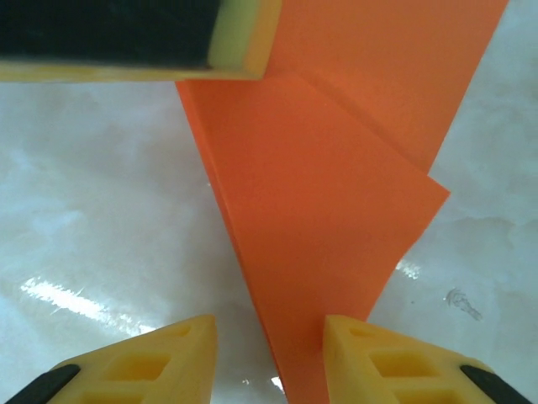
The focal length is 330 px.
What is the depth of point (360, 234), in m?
0.104
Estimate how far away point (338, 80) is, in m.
0.103
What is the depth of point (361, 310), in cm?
10.5
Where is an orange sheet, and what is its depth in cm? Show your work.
Pixel: (324, 206)
Edges: (236, 249), (431, 181)
Apparent size = √((431 - 236)² + (249 - 181)²) = 207 px
Physical size ≈ 6.6 cm
Depth = focal length × physical size / apparent size = 330 × 6.6 / 207 = 10.5 cm
